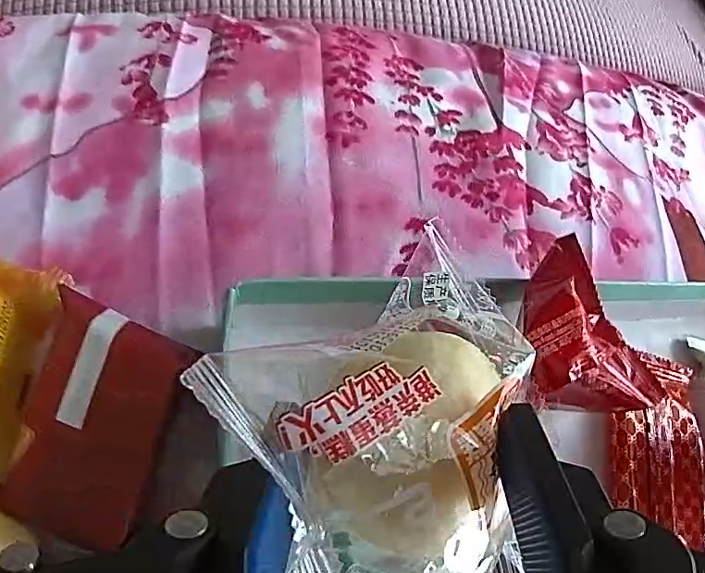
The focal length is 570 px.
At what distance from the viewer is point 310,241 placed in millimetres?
222

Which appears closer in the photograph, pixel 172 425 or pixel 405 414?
pixel 405 414

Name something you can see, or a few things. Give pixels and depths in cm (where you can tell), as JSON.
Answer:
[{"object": "clear-wrapped round bun", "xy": [393, 463]}, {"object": "floral cloth", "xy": [233, 137], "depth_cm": 23.5}]

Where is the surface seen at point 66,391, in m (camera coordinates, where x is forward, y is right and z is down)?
(0.150, -0.084, 0.031)

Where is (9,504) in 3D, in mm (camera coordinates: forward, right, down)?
(134, -100, 63)

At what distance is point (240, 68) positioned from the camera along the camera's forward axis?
0.255 m

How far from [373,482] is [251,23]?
0.813 feet

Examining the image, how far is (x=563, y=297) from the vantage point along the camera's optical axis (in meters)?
0.177

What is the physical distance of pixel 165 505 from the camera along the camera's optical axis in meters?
0.164

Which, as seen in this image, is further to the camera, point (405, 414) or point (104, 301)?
point (104, 301)

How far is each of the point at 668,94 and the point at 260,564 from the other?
428 millimetres

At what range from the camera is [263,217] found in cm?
22.1

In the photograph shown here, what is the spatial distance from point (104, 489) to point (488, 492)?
104 millimetres

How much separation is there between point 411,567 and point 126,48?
0.251 metres

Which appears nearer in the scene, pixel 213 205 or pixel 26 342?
pixel 26 342

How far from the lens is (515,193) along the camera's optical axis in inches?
10.46

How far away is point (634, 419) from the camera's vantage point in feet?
0.694

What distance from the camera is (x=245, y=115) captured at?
242mm
